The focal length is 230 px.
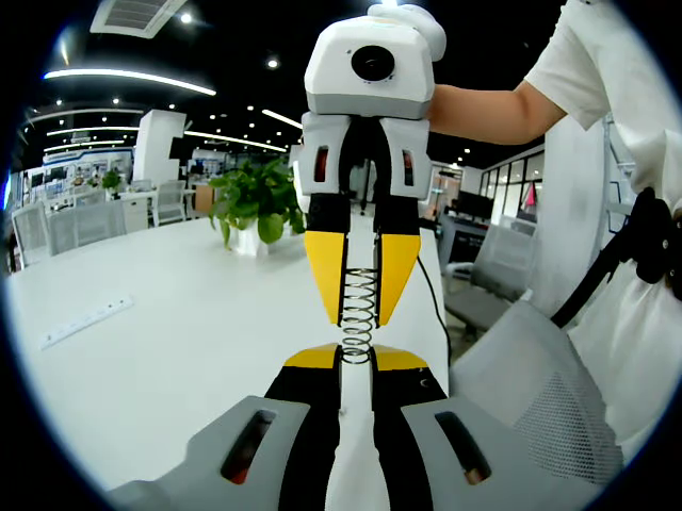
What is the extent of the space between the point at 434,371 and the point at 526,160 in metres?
5.01

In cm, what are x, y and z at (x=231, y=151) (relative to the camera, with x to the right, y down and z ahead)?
(-346.7, -289.3, 554.7)

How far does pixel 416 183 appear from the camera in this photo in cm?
11.5

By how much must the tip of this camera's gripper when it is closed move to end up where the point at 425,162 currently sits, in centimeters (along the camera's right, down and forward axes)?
(4.0, -10.9, 0.2)

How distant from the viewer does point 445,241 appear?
2814mm

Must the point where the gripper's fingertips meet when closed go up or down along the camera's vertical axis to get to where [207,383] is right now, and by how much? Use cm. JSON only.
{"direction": "down", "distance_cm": 11.4}

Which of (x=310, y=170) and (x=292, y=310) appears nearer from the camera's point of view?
(x=310, y=170)

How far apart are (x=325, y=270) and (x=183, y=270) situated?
55.8cm

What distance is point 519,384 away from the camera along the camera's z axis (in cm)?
17.1

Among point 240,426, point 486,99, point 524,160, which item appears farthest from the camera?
point 524,160

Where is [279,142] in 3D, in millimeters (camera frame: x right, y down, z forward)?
(-1969, -3042, 5645)

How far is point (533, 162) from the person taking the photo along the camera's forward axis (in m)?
3.02

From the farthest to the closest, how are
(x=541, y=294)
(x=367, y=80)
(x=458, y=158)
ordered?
(x=458, y=158), (x=541, y=294), (x=367, y=80)

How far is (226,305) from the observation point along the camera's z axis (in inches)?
15.33

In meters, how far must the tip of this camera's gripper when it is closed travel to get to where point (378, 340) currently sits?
0.28

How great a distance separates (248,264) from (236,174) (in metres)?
0.28

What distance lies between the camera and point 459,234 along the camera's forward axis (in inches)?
97.08

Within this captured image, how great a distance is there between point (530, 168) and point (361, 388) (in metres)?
4.86

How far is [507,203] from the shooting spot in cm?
396.8

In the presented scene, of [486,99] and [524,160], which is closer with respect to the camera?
[486,99]

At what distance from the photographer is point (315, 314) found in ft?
1.39

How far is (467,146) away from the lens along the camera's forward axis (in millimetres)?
5023

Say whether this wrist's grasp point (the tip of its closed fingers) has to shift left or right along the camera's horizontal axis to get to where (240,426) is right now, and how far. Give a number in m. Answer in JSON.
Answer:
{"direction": "left", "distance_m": 0.035}

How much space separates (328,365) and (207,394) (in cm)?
23.8

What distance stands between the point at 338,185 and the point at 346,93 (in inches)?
2.12

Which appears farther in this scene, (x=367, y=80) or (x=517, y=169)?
(x=517, y=169)

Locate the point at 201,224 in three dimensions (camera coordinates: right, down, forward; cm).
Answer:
(-71.3, -12.5, 91.9)
